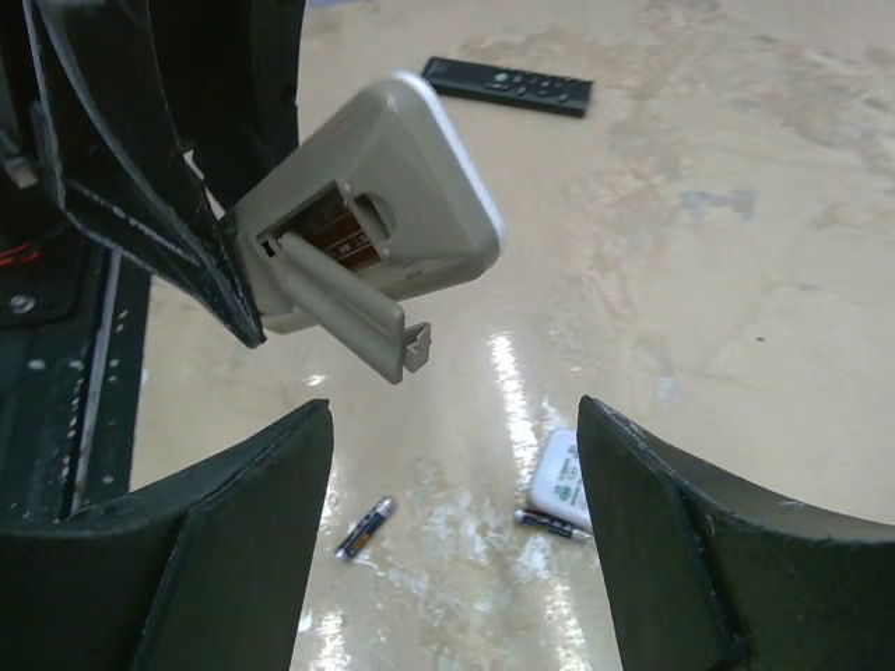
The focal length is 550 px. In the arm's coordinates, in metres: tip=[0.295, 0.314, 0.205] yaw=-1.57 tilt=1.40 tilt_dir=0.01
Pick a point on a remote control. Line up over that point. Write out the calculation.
Remote control: pixel (526, 90)
Spot straight below the gripper: (475, 541)
Offset right in the picture ≈ 0.051 m
Offset up in the picture ≈ 0.365 m
Picture right, in the arm's axes = (cos(yaw), sin(yaw)) = (cos(-1.57), sin(-1.57)) = (0.001, -1.000)
Picture up, in the arm's axes = (-sin(yaw), cos(yaw)) = (1.000, 0.001)
Move = offset right × picture right + offset up × picture up = 0.051 × (0.001, -1.000) + 0.365 × (1.000, 0.001) = (0.365, -0.051) m
Target = tip + move = (0.295, 0.314) + (0.365, -0.051) = (0.660, 0.263) m
Distance to move = √(0.365² + (-0.051)²) = 0.369 m
Lined up before the move (within 0.02 m)? 0.369 ≥ 0.02, so no
